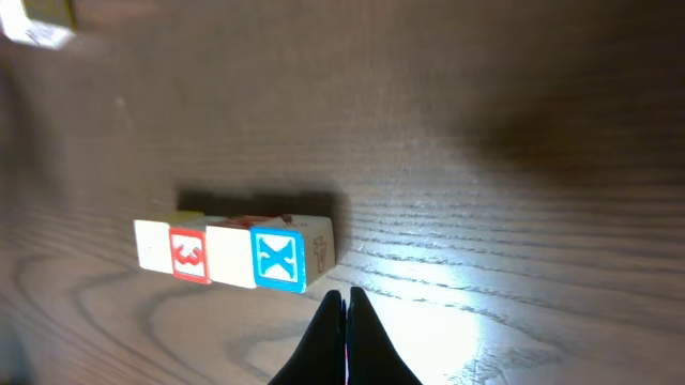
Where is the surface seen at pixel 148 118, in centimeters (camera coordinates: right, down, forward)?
(-13.0, -4.9, 23.4)

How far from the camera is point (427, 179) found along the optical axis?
157mm

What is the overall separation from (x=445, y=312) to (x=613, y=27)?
13.0 centimetres

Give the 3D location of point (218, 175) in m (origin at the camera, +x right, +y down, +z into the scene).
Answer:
(-0.074, -0.009, 0.213)

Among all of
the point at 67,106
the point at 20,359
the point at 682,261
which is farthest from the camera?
the point at 20,359

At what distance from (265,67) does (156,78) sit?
0.290 feet

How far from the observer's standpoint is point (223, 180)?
0.212 m

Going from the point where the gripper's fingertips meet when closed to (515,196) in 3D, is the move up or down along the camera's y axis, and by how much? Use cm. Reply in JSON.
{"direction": "up", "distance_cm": 3.3}

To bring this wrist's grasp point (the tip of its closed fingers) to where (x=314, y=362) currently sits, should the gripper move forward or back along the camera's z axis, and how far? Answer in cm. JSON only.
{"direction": "back", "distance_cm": 3.6}

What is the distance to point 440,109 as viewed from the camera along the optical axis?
15.0cm

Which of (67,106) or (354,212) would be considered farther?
(67,106)

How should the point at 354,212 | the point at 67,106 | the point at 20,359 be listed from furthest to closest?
the point at 20,359
the point at 67,106
the point at 354,212

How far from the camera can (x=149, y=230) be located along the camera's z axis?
203 mm

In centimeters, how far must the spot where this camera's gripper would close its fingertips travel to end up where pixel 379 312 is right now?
8.9

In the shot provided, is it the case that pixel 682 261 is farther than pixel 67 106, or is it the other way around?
pixel 67 106

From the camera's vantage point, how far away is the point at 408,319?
0.171 meters

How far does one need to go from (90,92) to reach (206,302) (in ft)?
0.591

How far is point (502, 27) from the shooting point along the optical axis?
136 mm

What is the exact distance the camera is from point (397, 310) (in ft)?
0.566

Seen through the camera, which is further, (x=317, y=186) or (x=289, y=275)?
(x=317, y=186)

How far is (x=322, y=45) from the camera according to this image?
0.559 ft

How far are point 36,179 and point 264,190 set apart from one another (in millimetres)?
259

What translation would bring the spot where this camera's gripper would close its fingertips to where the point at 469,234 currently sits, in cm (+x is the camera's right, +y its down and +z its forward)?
(5.7, -1.6, 5.8)

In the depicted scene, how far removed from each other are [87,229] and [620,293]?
354mm

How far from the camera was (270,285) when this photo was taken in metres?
0.166

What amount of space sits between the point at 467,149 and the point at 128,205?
0.788ft

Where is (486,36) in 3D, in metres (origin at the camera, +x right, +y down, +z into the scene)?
(0.059, -0.062, 0.138)
